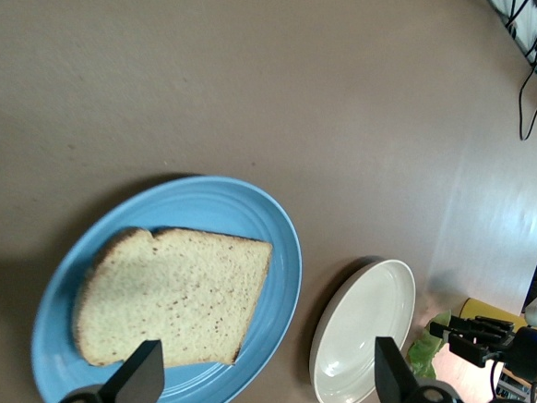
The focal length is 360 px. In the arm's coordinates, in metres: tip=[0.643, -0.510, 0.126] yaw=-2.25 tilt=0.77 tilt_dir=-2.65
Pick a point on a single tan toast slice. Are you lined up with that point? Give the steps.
Single tan toast slice: pixel (171, 295)
Where the gripper would land, going straight down: (165, 259)
Gap right in the image ≈ -0.001 m
Gap up in the image ≈ -0.029 m
Image right, in the arm's axes = (cos(yaw), sin(yaw)) = (cos(-2.25), sin(-2.25)) = (-0.628, -0.778)
Image up, in the arm's axes = (-sin(yaw), cos(yaw)) = (0.778, -0.628)
Move = gap right × image right + gap up × image up = -0.001 × (-0.628, -0.778) + (-0.029) × (0.778, -0.628) = (-0.022, 0.019) m
Goal = tip + move = (0.643, -0.510) + (-0.022, 0.019) = (0.621, -0.491) m
Distance to move = √((-0.022)² + 0.019²) = 0.029 m
Lined up (within 0.02 m)? 0.029 ≥ 0.02, so no
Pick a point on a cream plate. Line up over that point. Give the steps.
Cream plate: pixel (364, 336)
Where the gripper would land, going straight down: (165, 259)
Gap right in the image ≈ 0.251 m
Gap up in the image ≈ -0.217 m
Image right, in the arm's axes = (cos(yaw), sin(yaw)) = (cos(-2.25), sin(-2.25)) = (-0.628, -0.778)
Image up, in the arm's axes = (-sin(yaw), cos(yaw)) = (0.778, -0.628)
Move = gap right × image right + gap up × image up = 0.251 × (-0.628, -0.778) + (-0.217) × (0.778, -0.628) = (-0.326, -0.059) m
Goal = tip + move = (0.643, -0.510) + (-0.326, -0.059) = (0.317, -0.569) m
Distance to move = √((-0.326)² + (-0.059)²) = 0.331 m
Lined up already (within 0.02 m)? 0.331 ≥ 0.02, so no
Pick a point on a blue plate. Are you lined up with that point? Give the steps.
Blue plate: pixel (286, 262)
Where the gripper would land, going straight down: (165, 259)
Gap right in the image ≈ 0.108 m
Gap up in the image ≈ -0.044 m
Image right, in the arm's axes = (cos(yaw), sin(yaw)) = (cos(-2.25), sin(-2.25)) = (-0.628, -0.778)
Image up, in the arm's axes = (-sin(yaw), cos(yaw)) = (0.778, -0.628)
Move = gap right × image right + gap up × image up = 0.108 × (-0.628, -0.778) + (-0.044) × (0.778, -0.628) = (-0.102, -0.056) m
Goal = tip + move = (0.643, -0.510) + (-0.102, -0.056) = (0.541, -0.566) m
Distance to move = √((-0.102)² + (-0.056)²) = 0.116 m
Lined up (within 0.02 m)? 0.116 ≥ 0.02, so no
